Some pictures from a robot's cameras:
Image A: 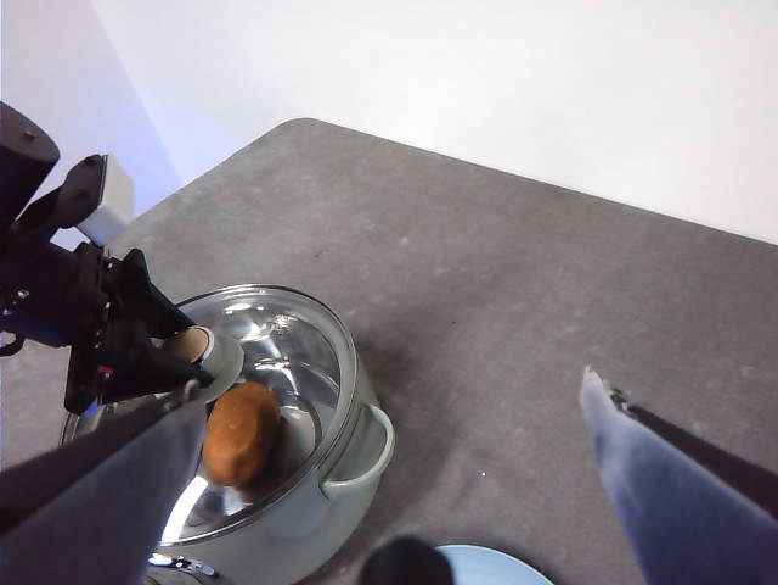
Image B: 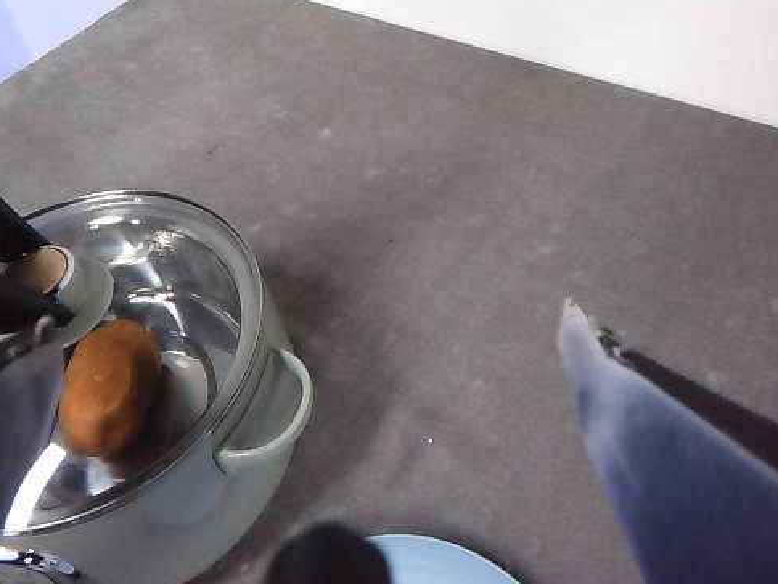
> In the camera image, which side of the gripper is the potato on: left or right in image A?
Left.
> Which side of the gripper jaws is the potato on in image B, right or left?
Left.
